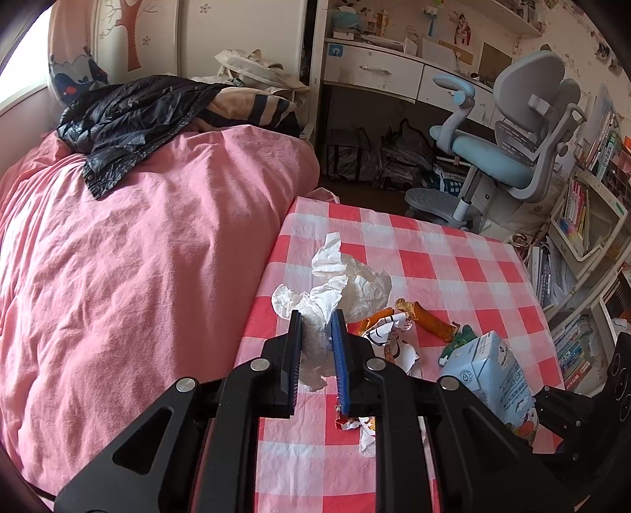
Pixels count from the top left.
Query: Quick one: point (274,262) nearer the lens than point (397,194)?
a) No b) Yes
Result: b)
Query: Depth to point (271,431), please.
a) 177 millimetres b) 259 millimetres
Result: a)
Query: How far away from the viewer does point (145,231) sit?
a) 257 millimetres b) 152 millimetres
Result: a)
